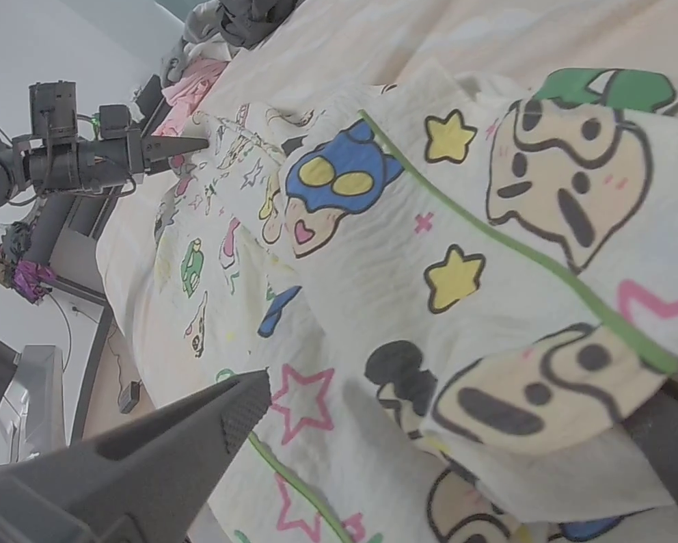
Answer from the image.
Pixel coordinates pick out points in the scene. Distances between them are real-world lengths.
Prompt: What's the as-the-crow-flies distance from the spot at pixel column 209, row 7 to the spot at pixel column 269, row 6? A rough figure will do.
Response: 28 cm

Prompt: What's the z-distance of the spot at pixel column 341, row 74 from the camera? A rough figure will do.
Response: 25 cm

Prompt: How far off is the spot at pixel column 269, row 6 from whoever took this picture? A rough figure will do.
Response: 50 cm

Prompt: Find which of the spot at pixel column 157, row 295 and the spot at pixel column 379, row 55 lies farther from the camera.
Response: The spot at pixel column 157, row 295

Prompt: How far off is the spot at pixel column 209, row 7 from whoever took this picture? A rough figure will do.
Response: 66 cm

Prompt: depth of the spot at pixel column 308, row 11
A rough figure will do.
Response: 43 cm

Prompt: What's the depth to the spot at pixel column 317, row 11? A rough figure will do.
Response: 40 cm

Prompt: What is the Euclidean distance between the spot at pixel column 379, row 55 and the spot at pixel column 308, row 11? A rough figure will do.
Response: 32 cm

